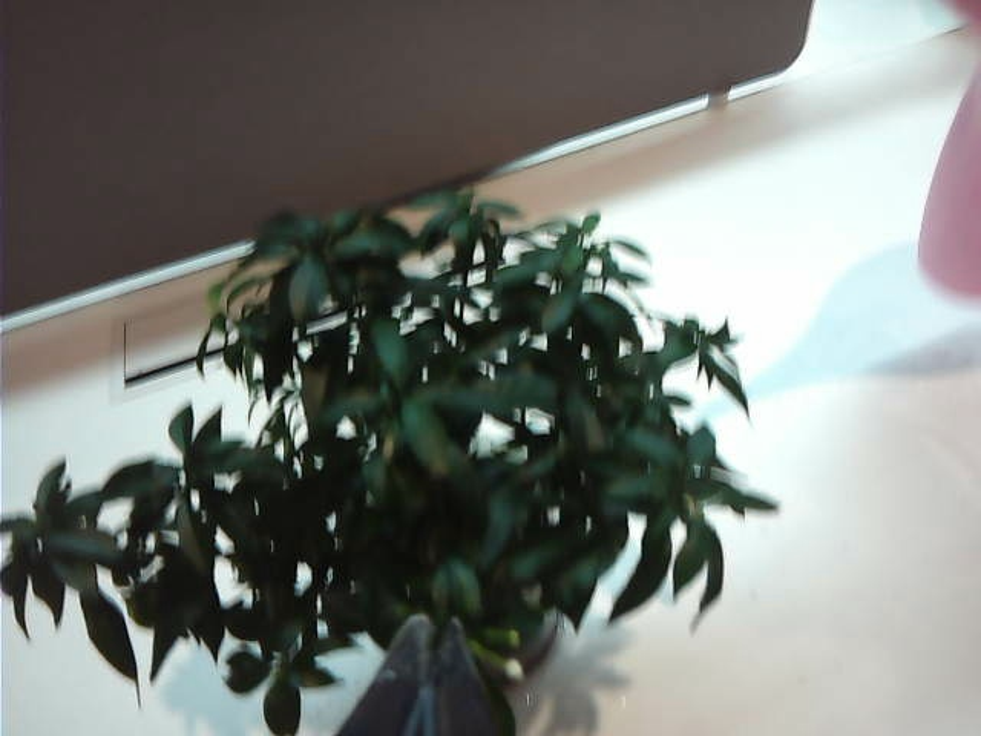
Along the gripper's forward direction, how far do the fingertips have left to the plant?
About 112mm.

